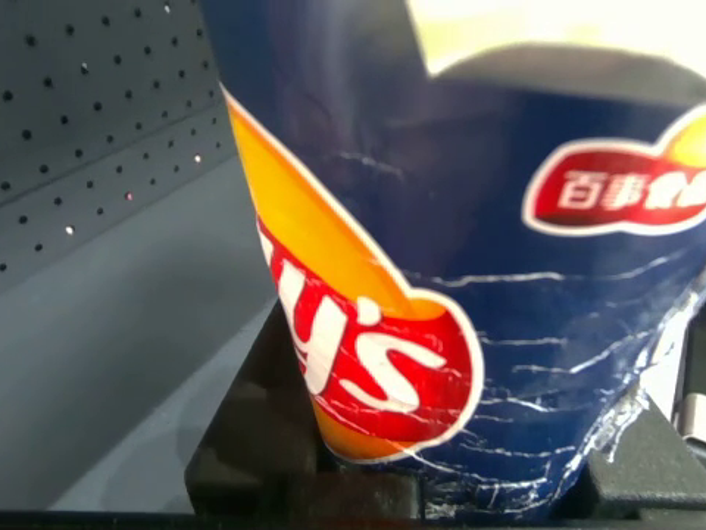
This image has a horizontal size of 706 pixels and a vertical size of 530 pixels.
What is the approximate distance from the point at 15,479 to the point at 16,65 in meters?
0.225

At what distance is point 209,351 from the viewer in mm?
302

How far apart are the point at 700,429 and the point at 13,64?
547 mm

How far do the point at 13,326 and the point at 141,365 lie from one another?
0.278 feet

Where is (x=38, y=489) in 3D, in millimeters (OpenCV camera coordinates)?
(-148, 106, 232)

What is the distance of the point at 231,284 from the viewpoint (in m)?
0.346

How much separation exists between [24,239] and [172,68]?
162mm

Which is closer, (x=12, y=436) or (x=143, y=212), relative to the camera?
(x=12, y=436)

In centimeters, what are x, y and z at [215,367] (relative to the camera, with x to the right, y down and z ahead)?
(-8.2, 6.2, 29.3)

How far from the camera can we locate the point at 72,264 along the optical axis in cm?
34.6

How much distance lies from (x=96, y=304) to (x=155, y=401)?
89mm

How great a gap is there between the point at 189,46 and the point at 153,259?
16.7 cm

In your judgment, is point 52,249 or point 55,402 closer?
point 55,402

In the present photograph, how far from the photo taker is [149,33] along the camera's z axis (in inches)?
13.63

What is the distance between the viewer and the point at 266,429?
7.2cm

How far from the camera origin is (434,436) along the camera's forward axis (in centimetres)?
6.0

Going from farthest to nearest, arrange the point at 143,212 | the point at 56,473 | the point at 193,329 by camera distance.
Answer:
the point at 143,212 > the point at 193,329 > the point at 56,473

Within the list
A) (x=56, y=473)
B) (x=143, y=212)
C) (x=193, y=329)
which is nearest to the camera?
(x=56, y=473)

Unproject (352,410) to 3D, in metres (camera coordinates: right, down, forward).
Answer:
(0.000, 0.019, 0.063)

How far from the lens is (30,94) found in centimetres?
29.7

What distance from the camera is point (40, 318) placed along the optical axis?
30.6 cm

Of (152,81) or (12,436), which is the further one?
(152,81)

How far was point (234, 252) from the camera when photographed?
0.372m
